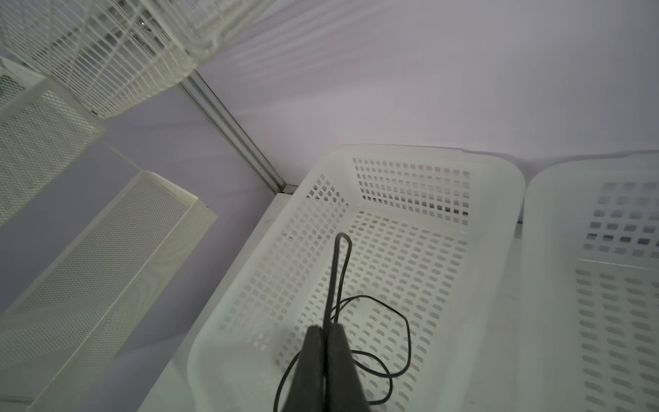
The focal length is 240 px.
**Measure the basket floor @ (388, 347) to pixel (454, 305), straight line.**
Roughly 8.9 centimetres

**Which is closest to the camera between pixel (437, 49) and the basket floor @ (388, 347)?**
Pixel (437, 49)

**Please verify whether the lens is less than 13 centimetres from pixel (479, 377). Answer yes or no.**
No

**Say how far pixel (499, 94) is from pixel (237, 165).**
Roughly 47.5 centimetres

